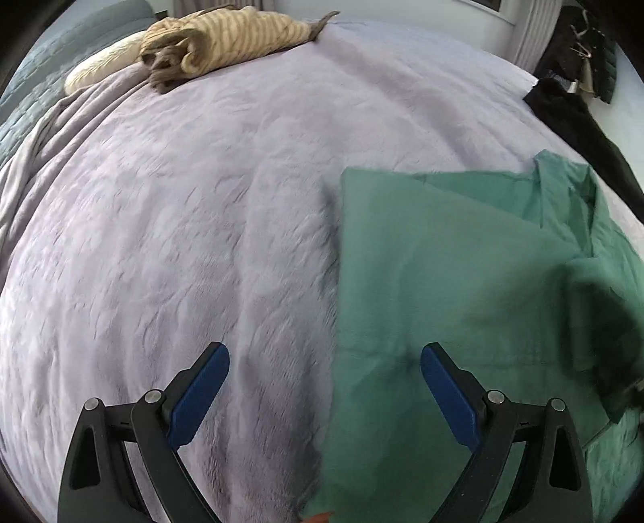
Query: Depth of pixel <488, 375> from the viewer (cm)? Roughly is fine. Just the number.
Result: 10
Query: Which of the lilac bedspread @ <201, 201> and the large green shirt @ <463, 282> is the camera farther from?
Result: lilac bedspread
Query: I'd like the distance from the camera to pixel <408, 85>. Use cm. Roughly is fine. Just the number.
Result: 23
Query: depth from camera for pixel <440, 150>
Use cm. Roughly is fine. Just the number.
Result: 17
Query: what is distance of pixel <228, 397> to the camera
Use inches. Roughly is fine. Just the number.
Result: 4
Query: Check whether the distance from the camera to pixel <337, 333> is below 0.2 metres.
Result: Yes.
